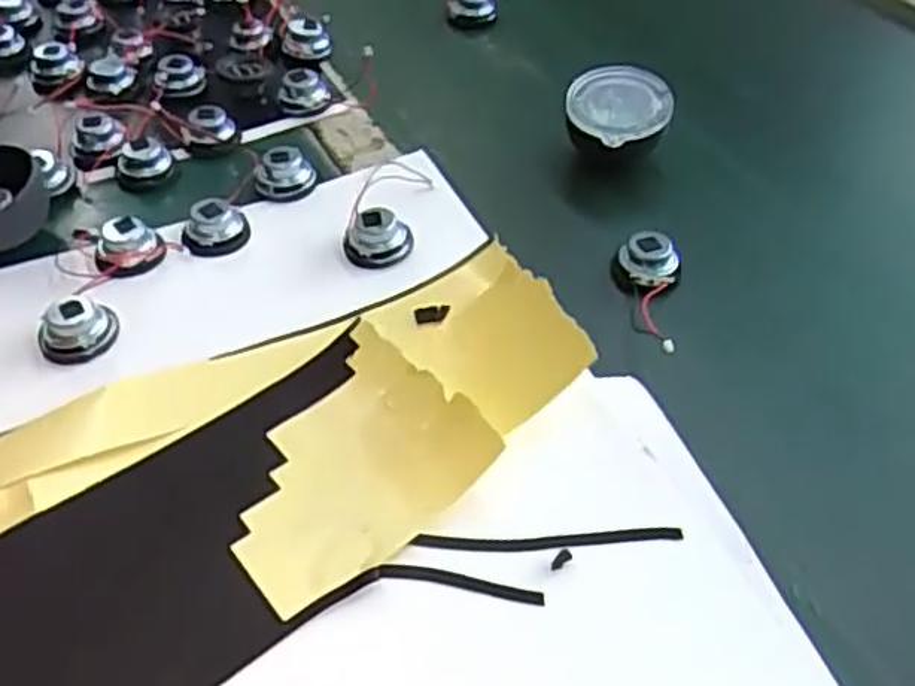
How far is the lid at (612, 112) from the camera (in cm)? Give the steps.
Endpoints: (564, 107), (674, 107)
True size ≈ 6.7 cm
Size in pixels = 674 - 564 = 110 px
Focal length ≈ 890 px
Depth = focal length * true size / size in pixels = 890 * 6.7 / 110 = 54.2 cm
